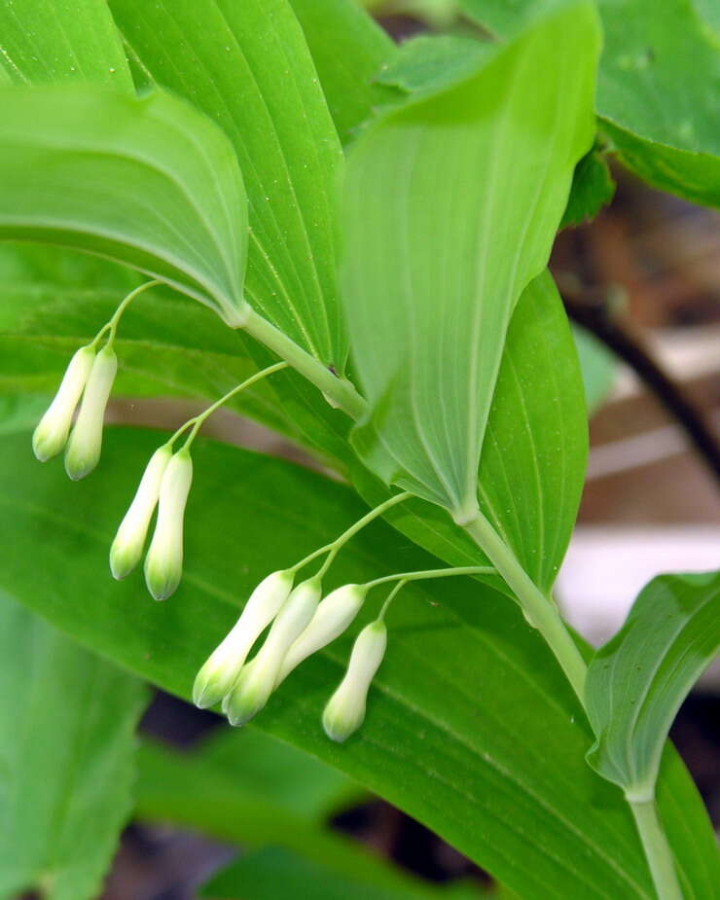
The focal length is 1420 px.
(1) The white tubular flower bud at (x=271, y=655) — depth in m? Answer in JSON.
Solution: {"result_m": 0.167}
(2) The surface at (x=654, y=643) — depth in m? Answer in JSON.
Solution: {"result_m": 0.173}
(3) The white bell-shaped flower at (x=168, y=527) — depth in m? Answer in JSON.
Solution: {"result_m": 0.168}
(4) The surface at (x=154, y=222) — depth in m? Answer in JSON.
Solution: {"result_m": 0.150}
